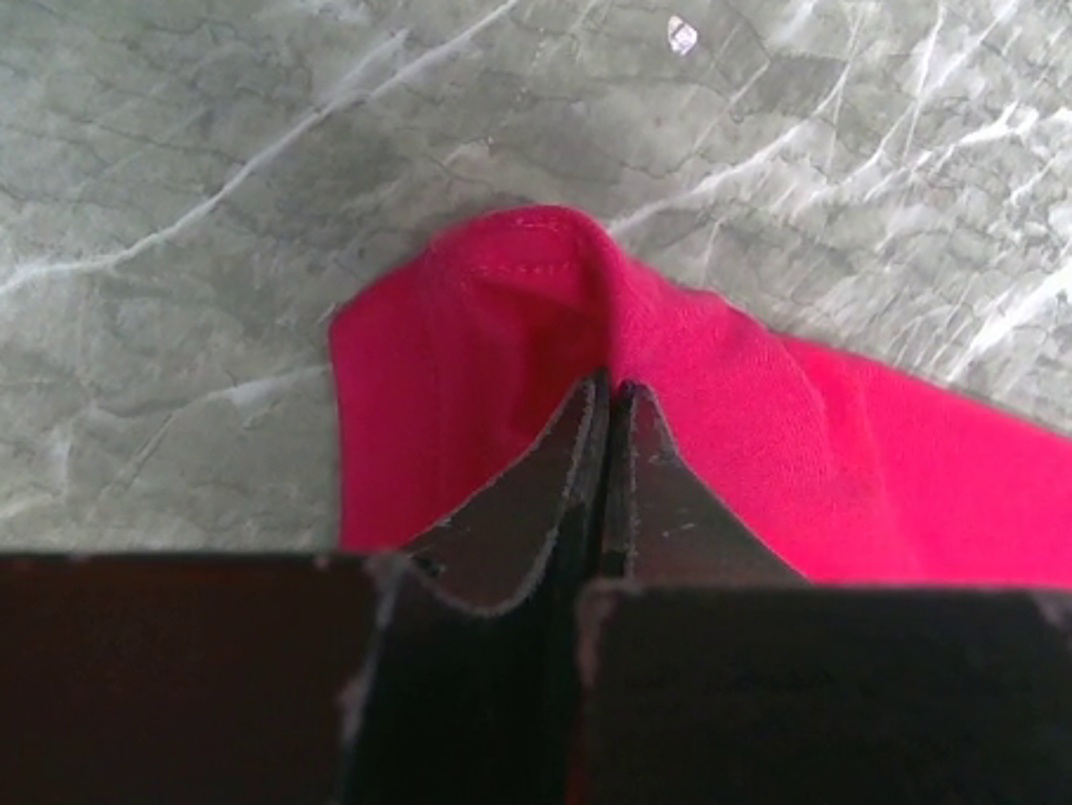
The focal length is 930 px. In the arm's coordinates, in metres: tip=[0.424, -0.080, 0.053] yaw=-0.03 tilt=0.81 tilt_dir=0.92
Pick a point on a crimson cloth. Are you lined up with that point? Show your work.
Crimson cloth: at (865, 473)
Going straight down, the gripper lands at: (544, 352)
Error right in the picture ≈ 0.084 m
Error up in the picture ≈ -0.045 m
Picture right, in the arm's axes = (cos(yaw), sin(yaw)) = (cos(-0.03), sin(-0.03)) = (1.000, -0.030)
Picture up, in the arm's axes = (-sin(yaw), cos(yaw)) = (0.030, 1.000)
Move = error right × picture right + error up × picture up = 0.084 × (1.000, -0.030) + (-0.045) × (0.030, 1.000) = (0.083, -0.048) m
Target = tip + move = (0.424, -0.080) + (0.083, -0.048) = (0.507, -0.128) m
Distance to move = √(0.083² + (-0.048)²) = 0.096 m
Lined up (within 0.02 m)? 0.096 ≥ 0.02, so no
